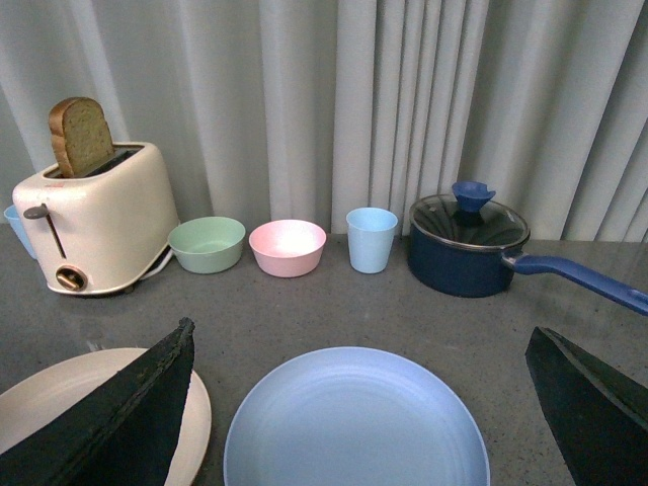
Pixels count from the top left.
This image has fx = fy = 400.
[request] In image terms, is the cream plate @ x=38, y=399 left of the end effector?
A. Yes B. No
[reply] A.
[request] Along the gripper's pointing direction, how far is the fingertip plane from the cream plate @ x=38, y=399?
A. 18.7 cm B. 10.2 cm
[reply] A.
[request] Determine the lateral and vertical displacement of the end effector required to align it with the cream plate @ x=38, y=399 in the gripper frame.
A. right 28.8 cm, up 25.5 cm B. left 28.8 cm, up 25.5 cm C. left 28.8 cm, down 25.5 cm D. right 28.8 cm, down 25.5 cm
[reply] C.
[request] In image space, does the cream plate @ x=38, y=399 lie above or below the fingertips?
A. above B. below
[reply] B.
